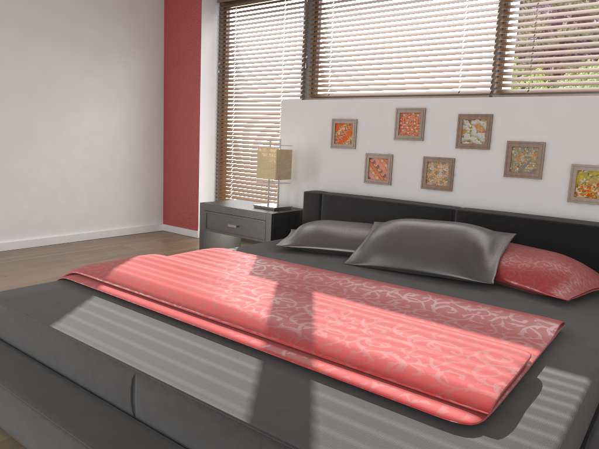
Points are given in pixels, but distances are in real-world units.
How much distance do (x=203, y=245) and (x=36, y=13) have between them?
6.93 feet

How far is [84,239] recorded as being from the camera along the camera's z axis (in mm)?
4347

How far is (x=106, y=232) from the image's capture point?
4.51m

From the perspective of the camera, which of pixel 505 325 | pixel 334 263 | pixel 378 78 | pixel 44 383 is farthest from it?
pixel 378 78

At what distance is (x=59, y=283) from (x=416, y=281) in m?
1.49

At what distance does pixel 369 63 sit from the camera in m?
3.69

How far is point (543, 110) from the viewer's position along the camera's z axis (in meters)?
2.78

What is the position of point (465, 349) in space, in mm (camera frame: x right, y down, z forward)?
(454, 342, 1414)

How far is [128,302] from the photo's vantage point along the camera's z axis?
1.84m

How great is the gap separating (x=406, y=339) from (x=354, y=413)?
380 millimetres

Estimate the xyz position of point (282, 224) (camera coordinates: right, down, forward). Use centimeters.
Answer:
(-11, 0, 354)

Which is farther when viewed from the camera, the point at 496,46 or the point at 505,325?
the point at 496,46

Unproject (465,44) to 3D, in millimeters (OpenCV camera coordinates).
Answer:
(1063, -1153, 3327)

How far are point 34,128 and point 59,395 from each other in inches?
122

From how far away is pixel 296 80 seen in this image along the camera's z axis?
4.11m

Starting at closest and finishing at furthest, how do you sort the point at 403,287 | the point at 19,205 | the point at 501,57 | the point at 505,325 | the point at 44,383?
the point at 44,383, the point at 505,325, the point at 403,287, the point at 501,57, the point at 19,205

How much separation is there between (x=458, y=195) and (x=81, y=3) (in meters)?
3.25

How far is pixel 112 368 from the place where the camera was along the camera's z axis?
4.50 feet

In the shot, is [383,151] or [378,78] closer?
[383,151]

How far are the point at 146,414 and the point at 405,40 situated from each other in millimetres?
3009

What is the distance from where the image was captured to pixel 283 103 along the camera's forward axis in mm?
3839

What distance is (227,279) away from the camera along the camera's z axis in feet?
6.60
